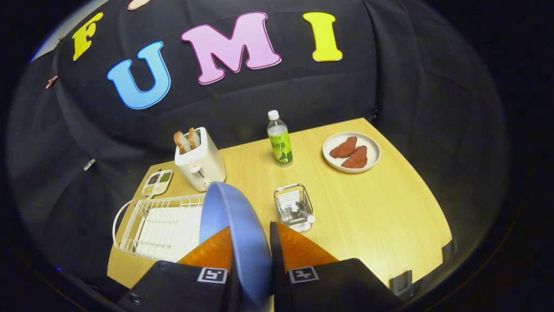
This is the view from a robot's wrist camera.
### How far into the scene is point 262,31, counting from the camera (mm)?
511 millimeters

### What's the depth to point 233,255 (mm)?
86 millimeters

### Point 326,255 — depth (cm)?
8.5 centimeters

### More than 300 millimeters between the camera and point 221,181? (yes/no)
yes

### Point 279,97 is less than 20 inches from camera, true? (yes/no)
no

